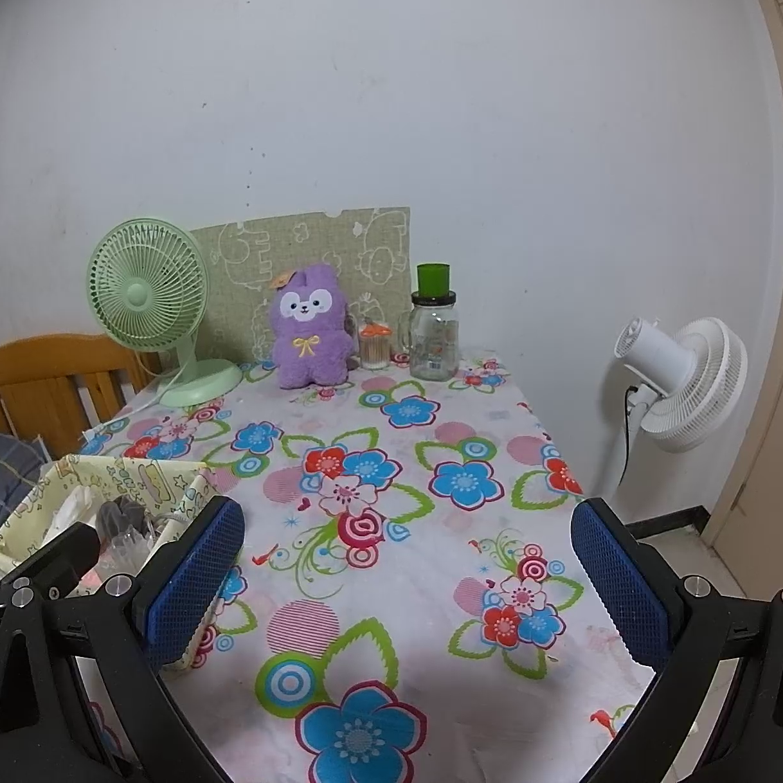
**Question:** Facing the camera, which way do I nudge the white fan located at (693, 372) so it gets nearer the green fan located at (146, 270), my right or left? Answer in JSON.
**Answer:** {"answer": "right"}

**Question:** Suppose a tracker confused the two and placed the purple plush at the green fan located at (146, 270)'s location. In the image, is its error toward the left or right? Answer in JSON.
**Answer:** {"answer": "left"}

**Question:** Reading across the image the way English is read, which one comes earlier, the white fan located at (693, 372) or the purple plush? Answer in JSON.
**Answer:** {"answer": "the purple plush"}

